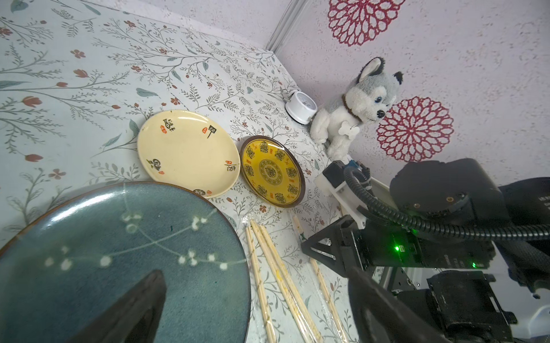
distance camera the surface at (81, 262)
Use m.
0.167 m
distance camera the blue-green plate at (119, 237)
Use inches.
7.5 in
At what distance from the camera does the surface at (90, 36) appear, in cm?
30.7 cm
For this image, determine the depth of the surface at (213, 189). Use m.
0.278 m
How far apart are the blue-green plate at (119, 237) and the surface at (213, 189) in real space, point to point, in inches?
4.7 in
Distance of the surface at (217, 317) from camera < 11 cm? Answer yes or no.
No
